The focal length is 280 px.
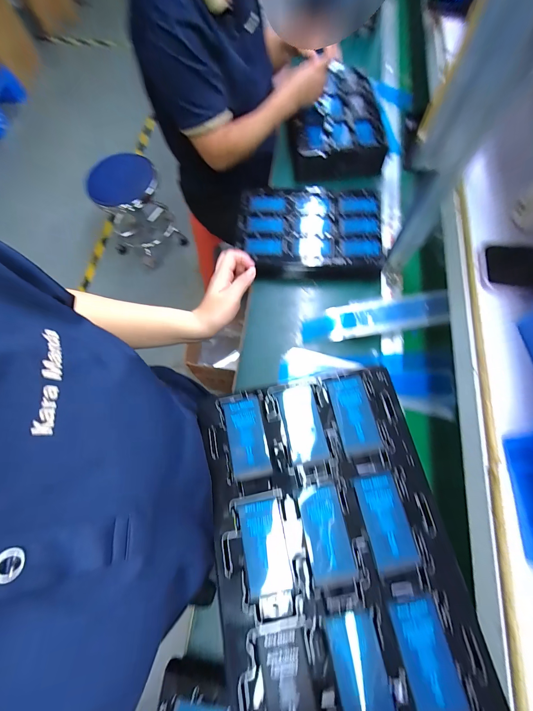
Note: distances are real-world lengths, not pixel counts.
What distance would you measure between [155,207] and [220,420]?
1581 millimetres

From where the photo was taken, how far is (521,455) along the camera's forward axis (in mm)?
281

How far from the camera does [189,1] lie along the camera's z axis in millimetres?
591

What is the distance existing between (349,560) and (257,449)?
13.9 centimetres

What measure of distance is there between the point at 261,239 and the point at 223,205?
0.337 m

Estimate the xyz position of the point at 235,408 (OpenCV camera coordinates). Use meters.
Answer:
(-0.036, 0.062, 0.335)

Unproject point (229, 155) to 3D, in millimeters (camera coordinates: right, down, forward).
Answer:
(-99, -530, 752)

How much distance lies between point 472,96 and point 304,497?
1.675 ft

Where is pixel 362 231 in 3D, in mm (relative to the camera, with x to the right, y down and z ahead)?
(217, -279, 639)

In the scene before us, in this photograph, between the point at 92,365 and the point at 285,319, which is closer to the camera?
the point at 92,365

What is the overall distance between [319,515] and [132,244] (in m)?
1.604

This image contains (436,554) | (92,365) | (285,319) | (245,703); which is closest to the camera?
(92,365)

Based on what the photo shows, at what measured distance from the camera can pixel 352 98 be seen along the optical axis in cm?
78.0

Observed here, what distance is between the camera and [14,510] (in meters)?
0.141

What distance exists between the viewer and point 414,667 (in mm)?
248

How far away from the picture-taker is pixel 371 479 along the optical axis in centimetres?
30.2

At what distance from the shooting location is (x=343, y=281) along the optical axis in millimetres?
649

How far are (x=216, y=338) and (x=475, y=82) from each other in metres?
1.003

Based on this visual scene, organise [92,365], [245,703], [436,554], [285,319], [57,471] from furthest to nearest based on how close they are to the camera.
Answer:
1. [285,319]
2. [436,554]
3. [245,703]
4. [92,365]
5. [57,471]

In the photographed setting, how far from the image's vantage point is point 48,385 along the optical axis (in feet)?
0.552

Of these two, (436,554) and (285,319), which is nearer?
(436,554)

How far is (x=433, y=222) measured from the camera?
52.2 cm

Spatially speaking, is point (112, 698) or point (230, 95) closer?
point (112, 698)
